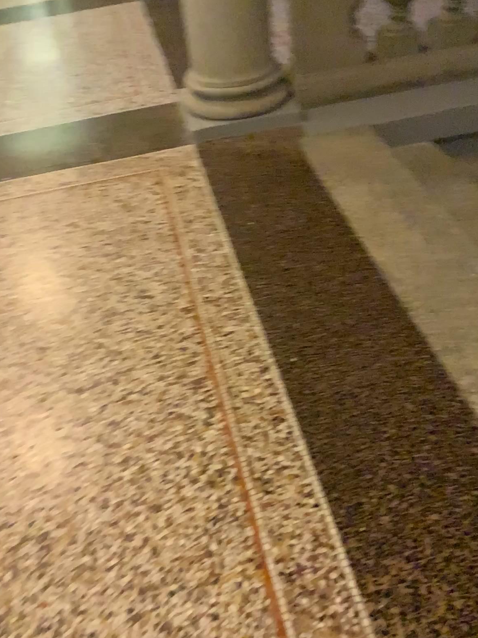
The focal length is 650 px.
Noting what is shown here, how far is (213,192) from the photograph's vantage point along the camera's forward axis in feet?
9.16

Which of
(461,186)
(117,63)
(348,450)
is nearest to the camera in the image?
(348,450)

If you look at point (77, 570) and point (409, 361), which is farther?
point (409, 361)

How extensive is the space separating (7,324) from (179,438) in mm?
854

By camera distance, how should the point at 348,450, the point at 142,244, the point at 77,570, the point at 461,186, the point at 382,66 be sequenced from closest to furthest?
the point at 77,570, the point at 348,450, the point at 142,244, the point at 461,186, the point at 382,66

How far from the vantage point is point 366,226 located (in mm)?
2475

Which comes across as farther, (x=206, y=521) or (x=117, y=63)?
(x=117, y=63)

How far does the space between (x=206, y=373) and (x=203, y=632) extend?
2.55 feet

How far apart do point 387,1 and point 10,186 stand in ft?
6.76

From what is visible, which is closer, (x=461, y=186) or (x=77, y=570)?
(x=77, y=570)

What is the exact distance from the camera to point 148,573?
1474mm

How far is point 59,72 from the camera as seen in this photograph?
14.1ft

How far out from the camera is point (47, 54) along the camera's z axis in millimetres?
4632

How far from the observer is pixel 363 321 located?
6.74 ft

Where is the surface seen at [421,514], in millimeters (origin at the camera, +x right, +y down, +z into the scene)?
(427, 458, 1514)

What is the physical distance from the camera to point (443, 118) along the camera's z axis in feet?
10.6

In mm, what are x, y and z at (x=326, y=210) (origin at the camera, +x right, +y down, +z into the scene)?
(346, -427, 2590)

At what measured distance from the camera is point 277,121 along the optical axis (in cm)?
323

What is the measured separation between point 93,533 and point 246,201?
1.57 metres

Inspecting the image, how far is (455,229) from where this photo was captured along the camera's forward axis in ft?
8.00

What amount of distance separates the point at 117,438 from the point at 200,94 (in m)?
1.93

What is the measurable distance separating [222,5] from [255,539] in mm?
2328

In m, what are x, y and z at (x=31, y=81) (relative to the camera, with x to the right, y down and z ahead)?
(-1.33, -1.52, 4.20)
